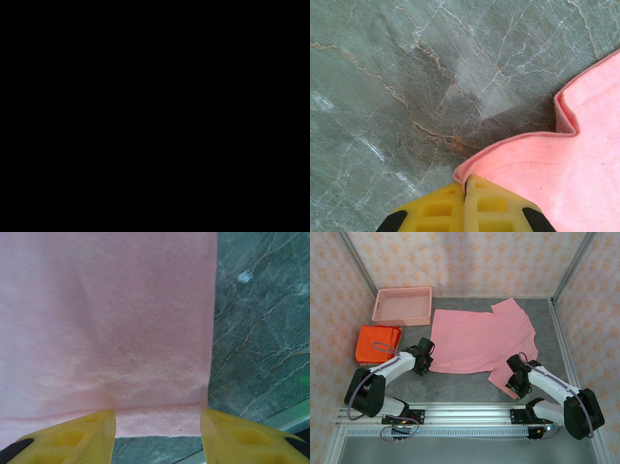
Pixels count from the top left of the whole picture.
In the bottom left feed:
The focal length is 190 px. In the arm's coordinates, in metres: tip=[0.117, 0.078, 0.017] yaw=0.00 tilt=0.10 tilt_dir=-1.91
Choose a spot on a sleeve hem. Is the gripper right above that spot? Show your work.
Sleeve hem: at (160, 418)
Where the gripper would land: (158, 405)
Error right in the image ≈ 0.001 m
Error up in the image ≈ -0.010 m
Image right, in the arm's axes = (cos(yaw), sin(yaw)) = (cos(0.00), sin(0.00)) = (1.000, 0.000)
Image up, in the arm's axes = (-sin(yaw), cos(yaw)) = (0.000, 1.000)
Move = error right × image right + error up × image up = 0.001 × (1.000, 0.000) + (-0.010) × (0.000, 1.000) = (0.001, -0.010) m
Goal = tip + move = (0.117, 0.078) + (0.001, -0.010) = (0.118, 0.068) m
Distance to move = √(0.001² + (-0.010)²) = 0.010 m
Lined up (within 0.02 m)? 0.010 < 0.02, so yes
